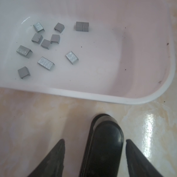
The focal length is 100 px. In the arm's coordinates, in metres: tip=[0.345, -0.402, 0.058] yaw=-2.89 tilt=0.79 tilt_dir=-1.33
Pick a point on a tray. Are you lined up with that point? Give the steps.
Tray: at (156, 95)
Spot straight below the gripper: (93, 145)
Offset right in the picture ≈ 0.057 m
Offset up in the picture ≈ 0.041 m
Picture right, in the arm's axes = (cos(yaw), sin(yaw)) = (cos(-2.89), sin(-2.89)) = (-0.969, -0.249)
Picture up, in the arm's axes = (-sin(yaw), cos(yaw)) = (0.249, -0.969)
Move = offset right × picture right + offset up × picture up = 0.057 × (-0.969, -0.249) + 0.041 × (0.249, -0.969) = (-0.045, -0.054) m
Goal = tip + move = (0.345, -0.402) + (-0.045, -0.054) = (0.300, -0.456) m
Length of the move = √((-0.045)² + (-0.054)²) = 0.070 m
Lined up (within 0.02 m)? 0.070 ≥ 0.02, so no
